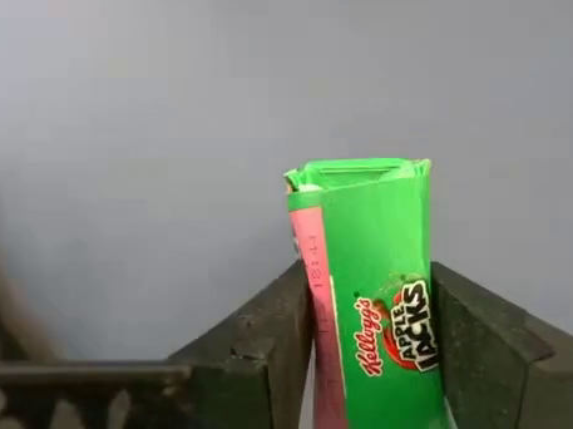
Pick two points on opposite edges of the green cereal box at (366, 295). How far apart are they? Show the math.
Real size: about 2.6 cm
Opposite edges: (313, 300), (431, 289)
Size in pixels = sqrt((431 - 313)^2 + (300 - 289)^2) = 119 px
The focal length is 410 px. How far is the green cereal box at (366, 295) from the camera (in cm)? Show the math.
Distance from the camera = focal length * real size / size in pixels = 410 * 2.6 / 119 = 9.0 cm
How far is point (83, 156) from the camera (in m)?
0.248
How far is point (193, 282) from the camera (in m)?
0.245
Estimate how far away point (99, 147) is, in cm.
25.0
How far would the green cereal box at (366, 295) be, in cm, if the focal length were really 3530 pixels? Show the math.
Distance from the camera = focal length * real size / size in pixels = 3530 * 2.6 / 119 = 77.1 cm
